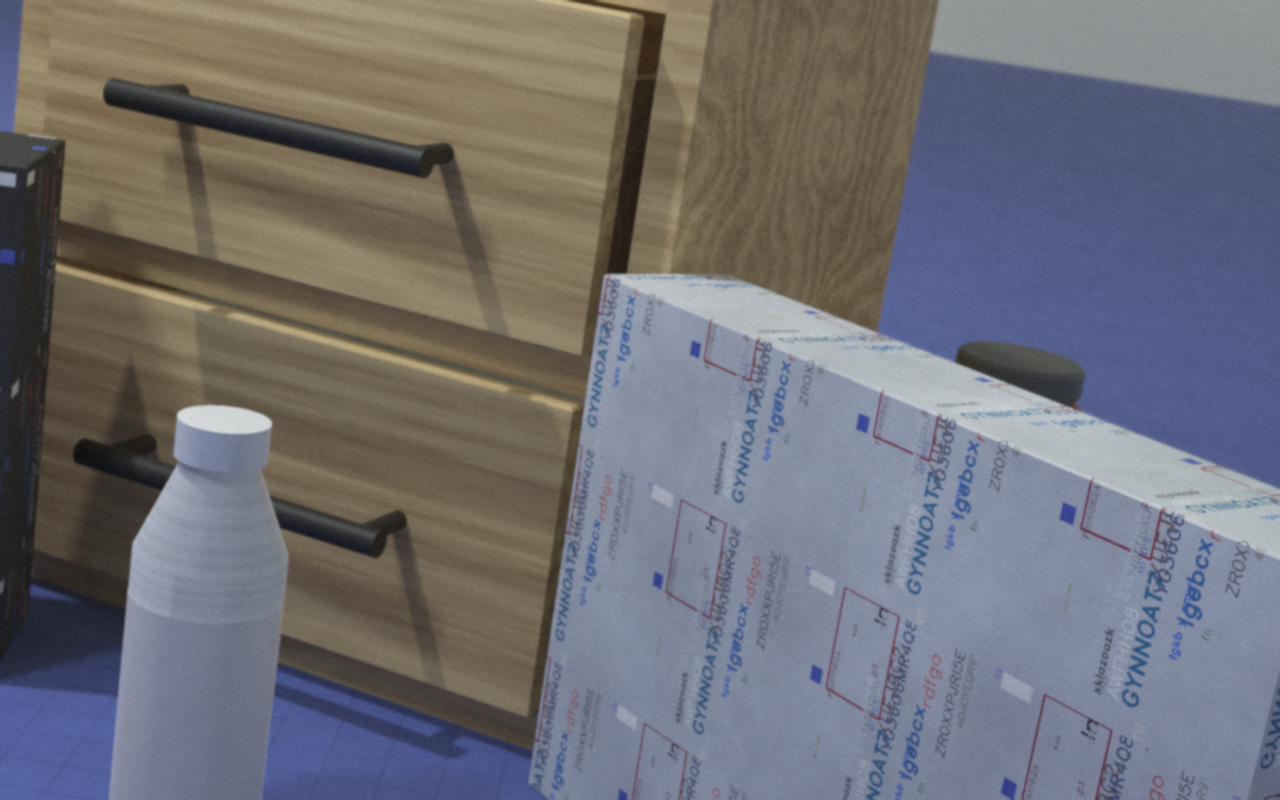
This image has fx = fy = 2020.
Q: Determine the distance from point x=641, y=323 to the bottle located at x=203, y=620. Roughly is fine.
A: roughly 18 cm
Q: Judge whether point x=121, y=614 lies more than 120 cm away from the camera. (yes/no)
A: no
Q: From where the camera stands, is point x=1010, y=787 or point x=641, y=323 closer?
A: point x=1010, y=787
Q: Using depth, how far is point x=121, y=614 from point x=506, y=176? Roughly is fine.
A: roughly 27 cm
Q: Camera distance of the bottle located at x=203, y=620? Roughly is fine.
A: roughly 64 cm
